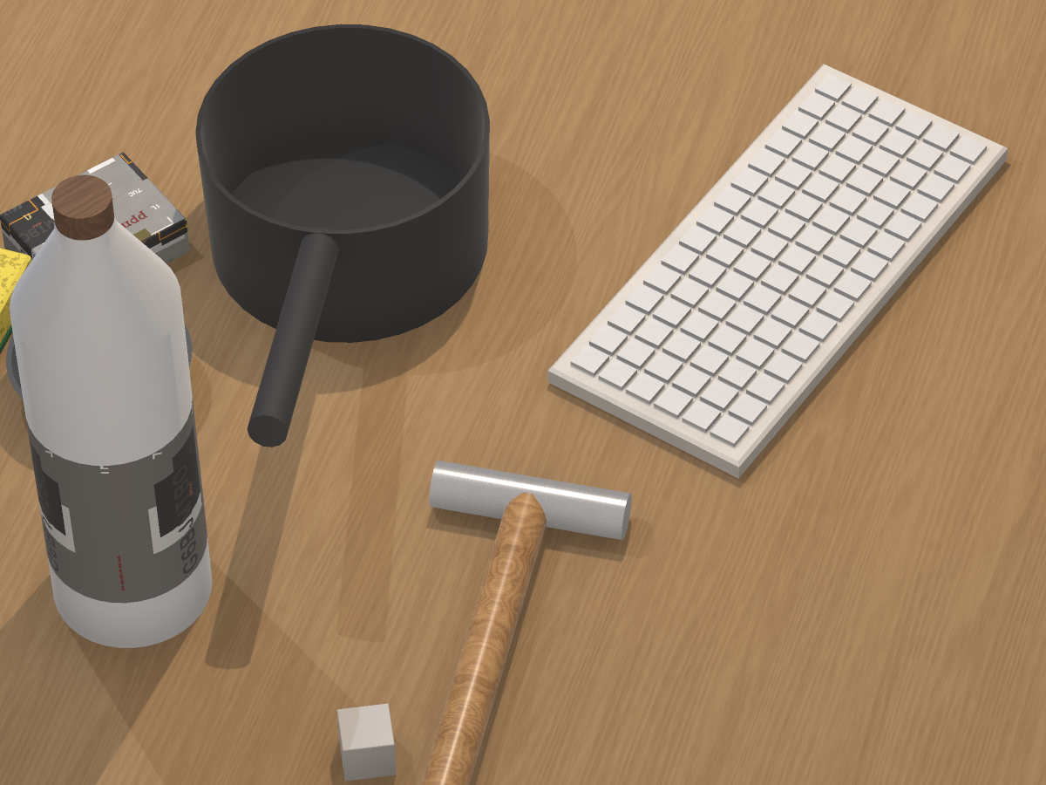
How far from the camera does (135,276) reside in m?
2.111

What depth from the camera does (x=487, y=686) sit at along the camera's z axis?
224.2 cm

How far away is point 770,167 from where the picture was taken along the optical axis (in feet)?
8.202

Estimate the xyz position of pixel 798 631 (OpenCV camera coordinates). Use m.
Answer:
(0.151, 0.131, 2.292)

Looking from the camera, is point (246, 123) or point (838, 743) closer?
point (838, 743)

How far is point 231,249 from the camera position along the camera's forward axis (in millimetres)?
2419

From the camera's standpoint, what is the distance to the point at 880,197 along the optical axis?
97.75 inches

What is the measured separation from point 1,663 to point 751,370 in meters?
0.459

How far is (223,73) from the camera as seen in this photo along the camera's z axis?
2447 millimetres

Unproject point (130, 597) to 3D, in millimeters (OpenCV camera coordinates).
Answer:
(-212, 110, 2256)

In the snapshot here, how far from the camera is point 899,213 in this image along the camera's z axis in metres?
2.474

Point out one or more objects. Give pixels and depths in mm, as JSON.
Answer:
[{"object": "keyboard", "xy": [777, 269], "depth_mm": 2446}, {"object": "pot", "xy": [342, 167], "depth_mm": 2522}]

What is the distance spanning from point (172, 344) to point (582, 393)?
336mm

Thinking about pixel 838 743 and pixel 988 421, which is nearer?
pixel 838 743

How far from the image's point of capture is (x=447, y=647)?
90.07 inches

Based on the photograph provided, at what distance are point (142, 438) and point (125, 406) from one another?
3.0cm

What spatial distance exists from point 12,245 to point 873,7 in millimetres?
561
